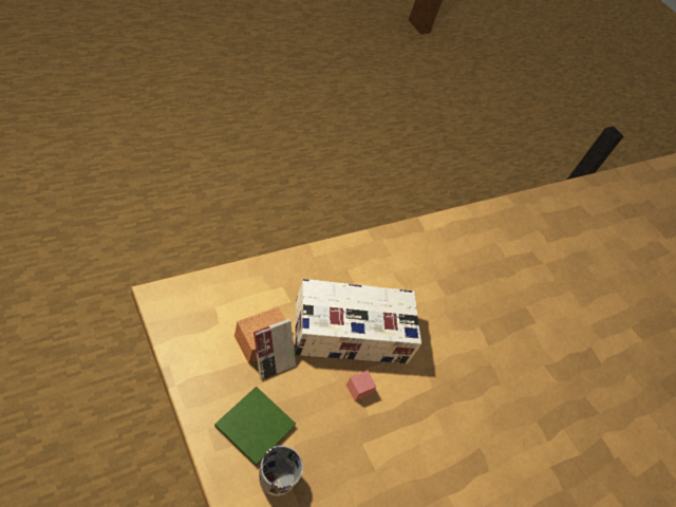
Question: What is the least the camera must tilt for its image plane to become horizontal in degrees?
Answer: approx. 40 deg

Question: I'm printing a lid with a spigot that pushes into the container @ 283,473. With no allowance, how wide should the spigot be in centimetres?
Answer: approx. 5.5 centimeters

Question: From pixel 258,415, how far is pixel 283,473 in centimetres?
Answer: approx. 9.3 centimeters

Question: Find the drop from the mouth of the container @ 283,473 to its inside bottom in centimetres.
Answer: approx. 4.7 centimeters

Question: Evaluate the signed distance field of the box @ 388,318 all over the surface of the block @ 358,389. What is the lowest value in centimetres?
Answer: approx. 3.3 centimeters

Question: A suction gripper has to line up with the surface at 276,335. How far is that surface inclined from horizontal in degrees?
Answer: approx. 58 deg

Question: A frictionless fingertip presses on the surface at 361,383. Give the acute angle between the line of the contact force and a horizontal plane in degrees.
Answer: approx. 89 deg

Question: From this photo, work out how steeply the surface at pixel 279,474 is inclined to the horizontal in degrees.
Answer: approx. 0 deg

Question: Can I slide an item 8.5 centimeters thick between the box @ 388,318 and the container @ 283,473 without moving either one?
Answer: yes

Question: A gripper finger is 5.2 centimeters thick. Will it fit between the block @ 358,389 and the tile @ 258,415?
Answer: yes

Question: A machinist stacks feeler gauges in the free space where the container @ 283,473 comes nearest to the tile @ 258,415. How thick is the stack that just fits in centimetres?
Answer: approx. 0.6 centimeters

